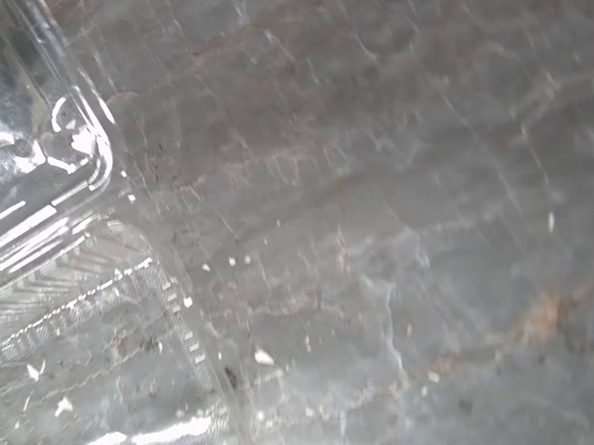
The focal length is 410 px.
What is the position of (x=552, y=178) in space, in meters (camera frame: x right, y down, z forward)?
(0.104, -0.017, 0.216)

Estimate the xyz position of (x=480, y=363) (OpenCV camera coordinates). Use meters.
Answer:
(0.077, 0.059, 0.210)

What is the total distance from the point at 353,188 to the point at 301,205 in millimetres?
25

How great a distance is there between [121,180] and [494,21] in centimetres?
18.3

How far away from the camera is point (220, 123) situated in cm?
20.6

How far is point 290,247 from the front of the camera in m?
0.206

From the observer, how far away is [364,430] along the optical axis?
205mm

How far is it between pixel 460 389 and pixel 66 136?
0.224 metres

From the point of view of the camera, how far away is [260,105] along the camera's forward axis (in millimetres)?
208

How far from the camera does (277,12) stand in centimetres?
21.1

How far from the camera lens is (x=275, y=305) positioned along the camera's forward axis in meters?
0.204

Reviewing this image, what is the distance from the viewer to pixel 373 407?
8.10 inches

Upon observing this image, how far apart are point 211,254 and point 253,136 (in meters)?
0.058

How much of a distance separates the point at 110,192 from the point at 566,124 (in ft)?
0.682

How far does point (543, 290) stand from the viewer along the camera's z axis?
21.3cm

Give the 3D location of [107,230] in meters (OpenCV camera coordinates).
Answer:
(-0.099, 0.003, 0.199)

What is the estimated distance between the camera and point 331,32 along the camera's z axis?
8.36 inches

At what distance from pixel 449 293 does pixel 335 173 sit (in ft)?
0.234
